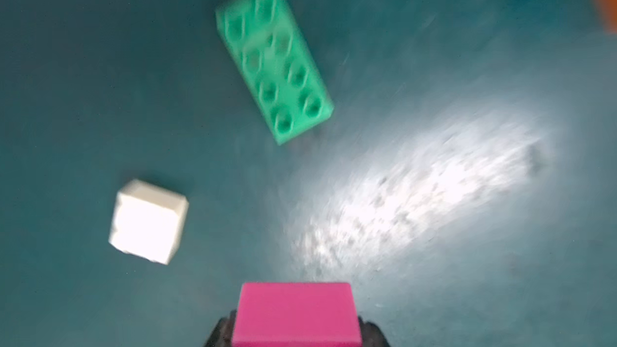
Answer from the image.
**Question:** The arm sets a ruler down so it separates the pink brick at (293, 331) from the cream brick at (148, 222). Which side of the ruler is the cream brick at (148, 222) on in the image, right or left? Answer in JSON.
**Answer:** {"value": "left"}

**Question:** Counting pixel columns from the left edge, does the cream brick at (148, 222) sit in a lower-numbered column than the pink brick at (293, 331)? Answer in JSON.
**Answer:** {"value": "yes"}

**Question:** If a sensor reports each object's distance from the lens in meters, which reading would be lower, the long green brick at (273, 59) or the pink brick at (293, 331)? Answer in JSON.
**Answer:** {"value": "the pink brick"}

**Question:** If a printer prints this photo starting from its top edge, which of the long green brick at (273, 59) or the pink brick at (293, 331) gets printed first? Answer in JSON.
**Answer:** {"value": "the long green brick"}

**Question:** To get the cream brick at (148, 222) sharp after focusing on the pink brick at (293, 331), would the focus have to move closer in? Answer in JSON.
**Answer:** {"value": "no"}

